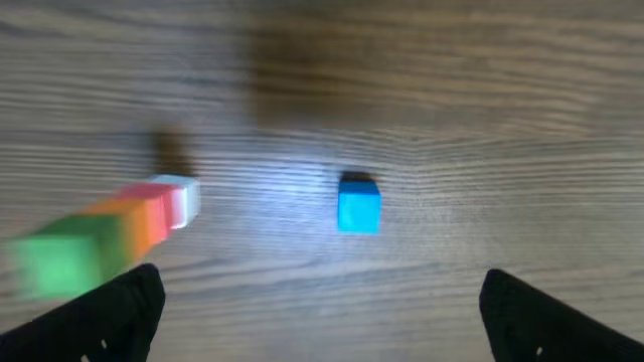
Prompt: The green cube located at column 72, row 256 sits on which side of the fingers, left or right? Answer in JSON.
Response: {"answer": "left"}

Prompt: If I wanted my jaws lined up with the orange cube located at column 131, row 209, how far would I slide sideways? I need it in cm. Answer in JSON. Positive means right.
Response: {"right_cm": -9.2}

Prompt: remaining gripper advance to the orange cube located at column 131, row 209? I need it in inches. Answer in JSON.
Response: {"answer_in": 2.3}

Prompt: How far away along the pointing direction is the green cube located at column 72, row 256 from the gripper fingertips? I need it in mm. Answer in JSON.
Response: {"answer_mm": 23}

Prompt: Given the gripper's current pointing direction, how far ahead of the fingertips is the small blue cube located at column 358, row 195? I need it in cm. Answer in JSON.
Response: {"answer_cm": 10.2}

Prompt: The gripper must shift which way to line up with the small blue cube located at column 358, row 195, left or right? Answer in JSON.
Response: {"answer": "right"}

